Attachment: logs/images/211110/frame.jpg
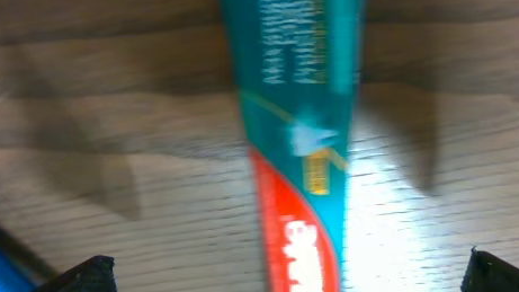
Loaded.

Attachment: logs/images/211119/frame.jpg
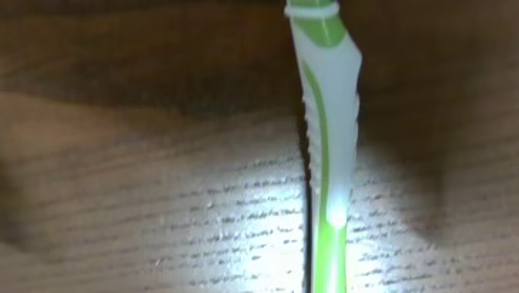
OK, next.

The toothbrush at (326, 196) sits 10 cm from the camera.
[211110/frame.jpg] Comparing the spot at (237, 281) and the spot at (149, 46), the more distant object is the spot at (237, 281).
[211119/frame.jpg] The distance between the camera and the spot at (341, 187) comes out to 10 cm.
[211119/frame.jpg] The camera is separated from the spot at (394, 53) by 9 cm.
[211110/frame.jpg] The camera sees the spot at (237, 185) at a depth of 11 cm.
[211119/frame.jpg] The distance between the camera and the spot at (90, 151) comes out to 10 cm.
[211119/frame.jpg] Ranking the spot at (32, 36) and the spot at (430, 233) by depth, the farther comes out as the spot at (430, 233).
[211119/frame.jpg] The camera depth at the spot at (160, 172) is 10 cm.
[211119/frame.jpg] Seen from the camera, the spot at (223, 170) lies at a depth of 10 cm.
